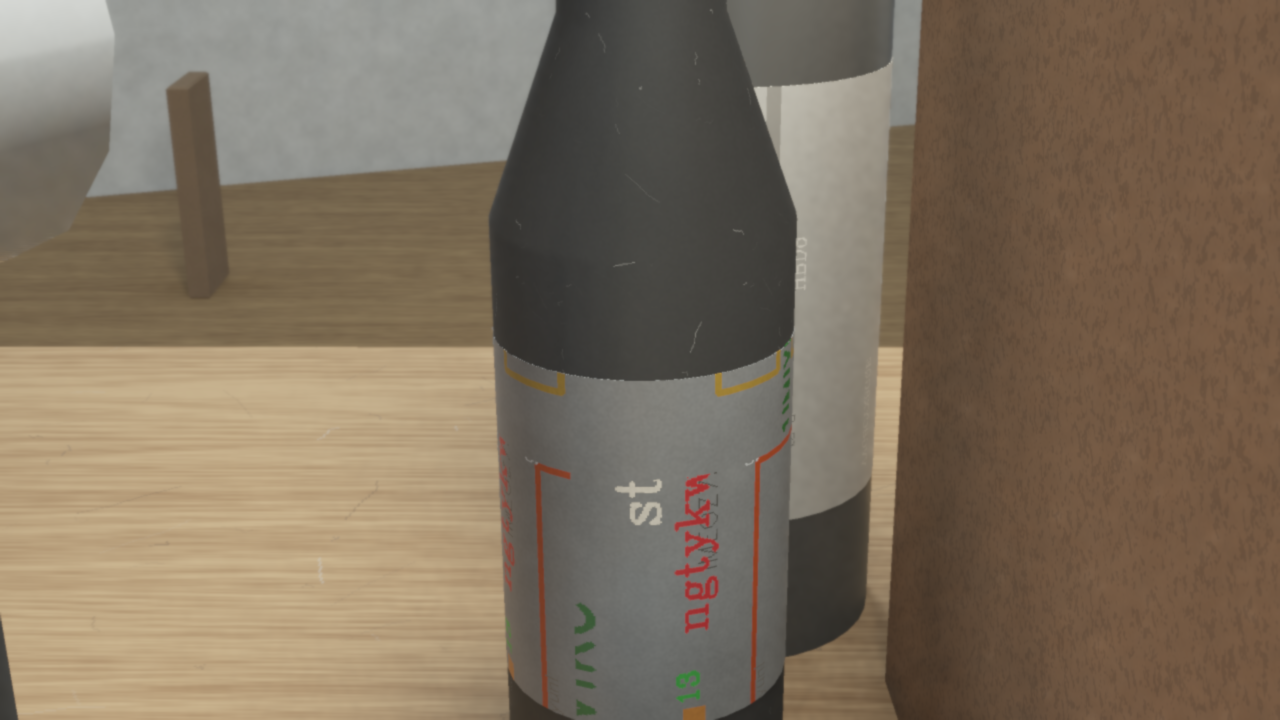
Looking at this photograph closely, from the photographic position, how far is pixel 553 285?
0.986 feet

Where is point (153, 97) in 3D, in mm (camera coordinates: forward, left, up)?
(3698, 1089, 588)

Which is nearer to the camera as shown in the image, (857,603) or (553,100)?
(553,100)

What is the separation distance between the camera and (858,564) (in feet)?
1.439

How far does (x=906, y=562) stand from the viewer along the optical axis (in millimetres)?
387

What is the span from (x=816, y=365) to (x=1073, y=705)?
0.155 metres

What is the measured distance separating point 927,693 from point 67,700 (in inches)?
8.36

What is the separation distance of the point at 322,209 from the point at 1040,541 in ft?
11.320

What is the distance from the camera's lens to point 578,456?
0.311m

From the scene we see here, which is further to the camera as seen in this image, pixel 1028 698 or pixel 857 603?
pixel 857 603

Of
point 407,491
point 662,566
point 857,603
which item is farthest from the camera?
point 407,491

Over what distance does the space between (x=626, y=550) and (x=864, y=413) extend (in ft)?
0.409

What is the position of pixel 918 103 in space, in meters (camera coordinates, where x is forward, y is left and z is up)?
(0.362, -0.061, 0.056)

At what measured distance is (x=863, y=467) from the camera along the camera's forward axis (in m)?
0.428

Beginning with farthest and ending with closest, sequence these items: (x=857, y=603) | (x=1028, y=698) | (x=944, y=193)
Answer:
(x=857, y=603), (x=944, y=193), (x=1028, y=698)

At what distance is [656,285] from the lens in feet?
0.969

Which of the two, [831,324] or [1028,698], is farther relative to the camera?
[831,324]

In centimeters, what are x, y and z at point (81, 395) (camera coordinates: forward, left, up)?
(59.8, 20.2, -1.3)

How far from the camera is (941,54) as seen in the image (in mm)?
339

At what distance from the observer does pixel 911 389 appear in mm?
377

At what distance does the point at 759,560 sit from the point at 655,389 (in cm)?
4.7

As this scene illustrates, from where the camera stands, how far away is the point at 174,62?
3.686 meters

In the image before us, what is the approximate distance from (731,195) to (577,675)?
101mm
